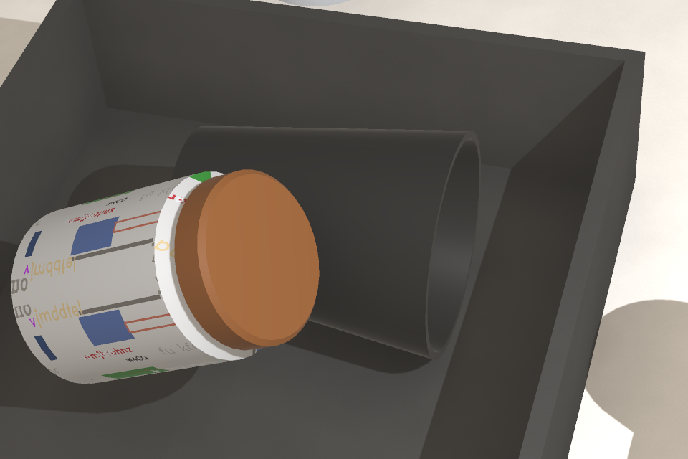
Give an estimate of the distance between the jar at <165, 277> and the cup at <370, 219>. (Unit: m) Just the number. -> 0.090
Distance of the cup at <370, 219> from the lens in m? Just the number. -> 0.619
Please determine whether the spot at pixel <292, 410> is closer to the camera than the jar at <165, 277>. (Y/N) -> N
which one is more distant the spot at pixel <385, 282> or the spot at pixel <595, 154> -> spot at pixel <595, 154>
